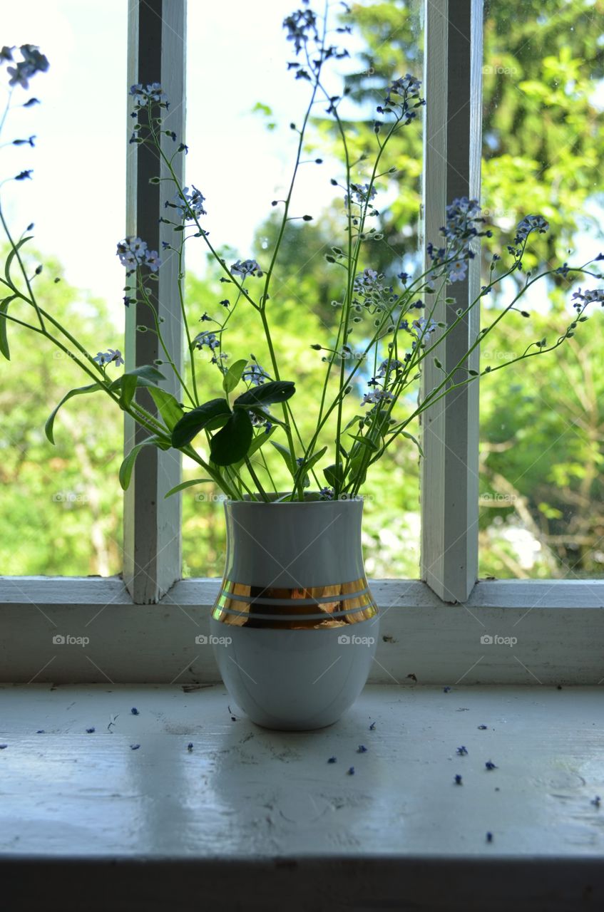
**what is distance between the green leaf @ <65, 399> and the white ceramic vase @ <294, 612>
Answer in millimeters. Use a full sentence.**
The actual distance between the green leaf @ <65, 399> and the white ceramic vase @ <294, 612> is close to 182 millimeters.

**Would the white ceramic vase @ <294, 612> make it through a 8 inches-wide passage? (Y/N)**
Y

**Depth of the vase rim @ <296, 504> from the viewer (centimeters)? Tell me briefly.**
The vase rim @ <296, 504> is at a depth of 64.1 centimeters.

